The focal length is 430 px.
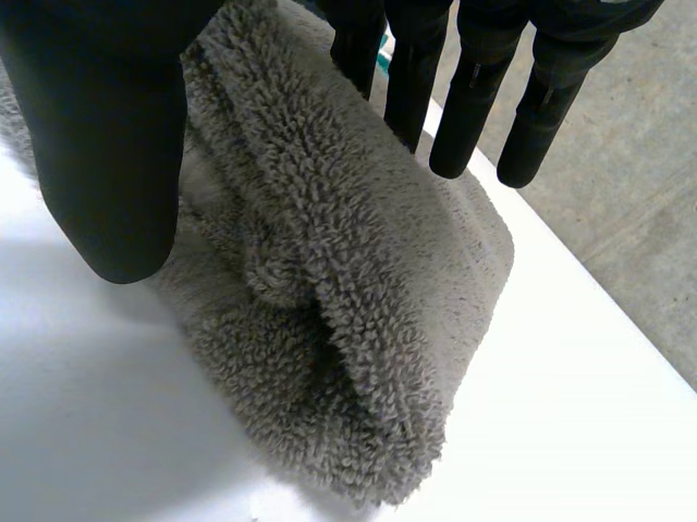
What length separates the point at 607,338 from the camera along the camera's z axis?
1.307ft

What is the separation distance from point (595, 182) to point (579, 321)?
33.3cm

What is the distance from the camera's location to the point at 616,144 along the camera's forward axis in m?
0.604

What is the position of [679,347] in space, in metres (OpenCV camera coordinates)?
(0.420, 0.113, 0.534)

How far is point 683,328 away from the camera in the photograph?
1.750 ft

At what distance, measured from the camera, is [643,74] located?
1.933 ft

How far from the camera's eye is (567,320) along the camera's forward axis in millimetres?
353

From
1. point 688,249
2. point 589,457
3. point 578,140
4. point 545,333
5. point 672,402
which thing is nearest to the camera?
point 589,457

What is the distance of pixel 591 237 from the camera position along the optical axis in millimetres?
616

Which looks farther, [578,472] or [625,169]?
[625,169]

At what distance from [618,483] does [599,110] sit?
0.577 m

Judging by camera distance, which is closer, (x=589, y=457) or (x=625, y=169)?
(x=589, y=457)

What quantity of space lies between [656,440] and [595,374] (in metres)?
0.055

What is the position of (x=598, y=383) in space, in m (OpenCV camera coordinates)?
(0.175, 0.087, 0.294)

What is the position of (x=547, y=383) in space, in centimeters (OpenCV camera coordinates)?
(11.5, 7.1, 24.1)

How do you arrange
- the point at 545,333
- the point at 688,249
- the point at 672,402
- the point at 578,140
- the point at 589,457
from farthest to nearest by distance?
the point at 578,140 > the point at 688,249 > the point at 672,402 > the point at 545,333 > the point at 589,457

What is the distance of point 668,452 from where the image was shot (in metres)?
0.289

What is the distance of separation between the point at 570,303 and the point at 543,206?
312 millimetres

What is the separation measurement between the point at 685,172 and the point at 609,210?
95mm

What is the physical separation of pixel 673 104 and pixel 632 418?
479 mm

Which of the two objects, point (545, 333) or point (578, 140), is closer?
point (545, 333)

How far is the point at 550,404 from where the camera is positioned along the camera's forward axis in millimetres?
226

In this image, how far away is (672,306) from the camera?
21.39 inches
